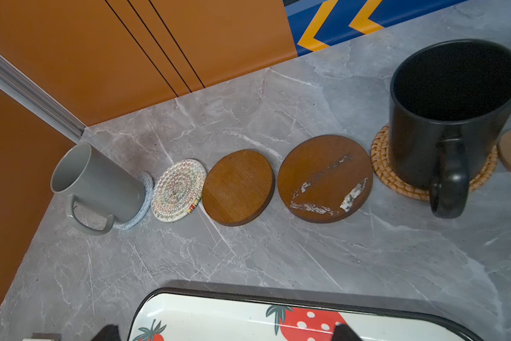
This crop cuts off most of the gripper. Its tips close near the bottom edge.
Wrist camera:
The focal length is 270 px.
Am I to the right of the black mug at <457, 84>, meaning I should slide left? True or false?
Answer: False
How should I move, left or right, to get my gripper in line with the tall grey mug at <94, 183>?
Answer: I'd say left.
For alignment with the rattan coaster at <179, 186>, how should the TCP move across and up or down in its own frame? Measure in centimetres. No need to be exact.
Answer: Shift 8 centimetres to the left and 11 centimetres down.
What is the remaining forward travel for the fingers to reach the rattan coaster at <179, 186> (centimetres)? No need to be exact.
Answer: 32 centimetres more.
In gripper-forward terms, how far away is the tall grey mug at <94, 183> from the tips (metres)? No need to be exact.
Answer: Something like 0.28 metres.
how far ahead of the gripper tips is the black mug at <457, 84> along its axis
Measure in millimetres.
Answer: Roughly 182 millimetres ahead of the tips.
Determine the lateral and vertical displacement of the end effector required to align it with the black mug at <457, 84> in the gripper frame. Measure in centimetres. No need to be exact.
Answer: The sideways and vertical offset from the gripper's axis to the black mug at <457, 84> is 20 centimetres to the right and 6 centimetres up.
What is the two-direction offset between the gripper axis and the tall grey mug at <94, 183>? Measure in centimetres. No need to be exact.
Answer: The alignment correction needed for the tall grey mug at <94, 183> in gripper coordinates is 19 centimetres to the left and 8 centimetres down.
